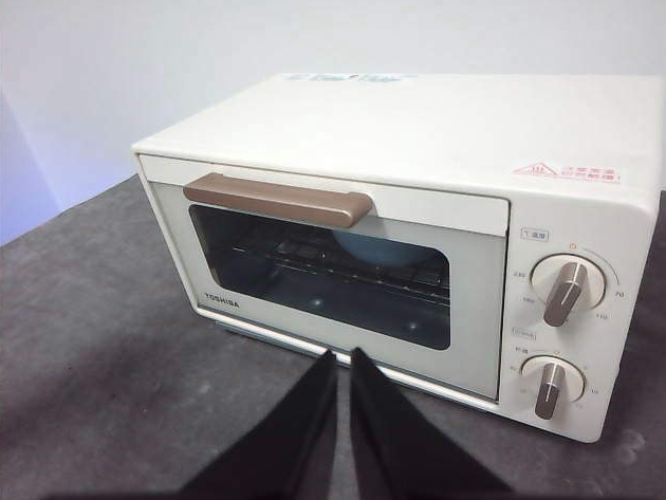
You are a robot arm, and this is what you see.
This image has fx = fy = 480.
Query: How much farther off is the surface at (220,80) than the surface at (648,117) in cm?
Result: 50 centimeters.
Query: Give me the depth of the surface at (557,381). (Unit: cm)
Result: 28 centimeters.
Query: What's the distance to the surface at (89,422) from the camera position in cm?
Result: 41 centimeters.
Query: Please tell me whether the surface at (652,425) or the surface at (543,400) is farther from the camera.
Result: The surface at (652,425).
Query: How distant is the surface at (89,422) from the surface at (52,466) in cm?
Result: 4 centimeters.
